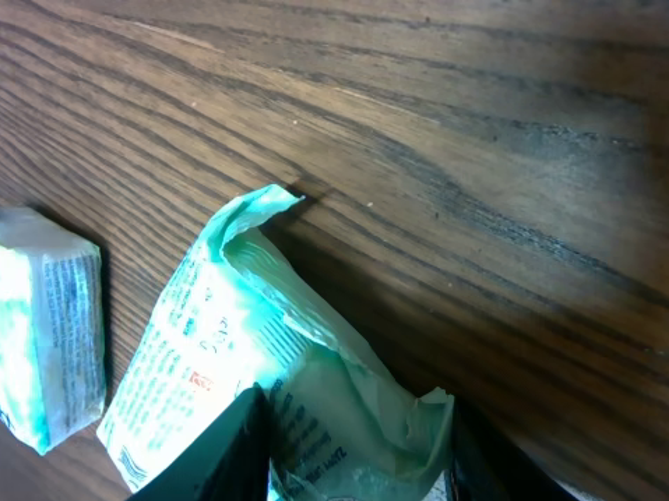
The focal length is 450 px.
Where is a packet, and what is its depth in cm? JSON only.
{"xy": [24, 265], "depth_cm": 13.0}
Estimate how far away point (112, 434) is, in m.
0.12
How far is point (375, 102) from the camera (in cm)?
9.1
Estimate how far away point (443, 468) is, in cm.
8.1
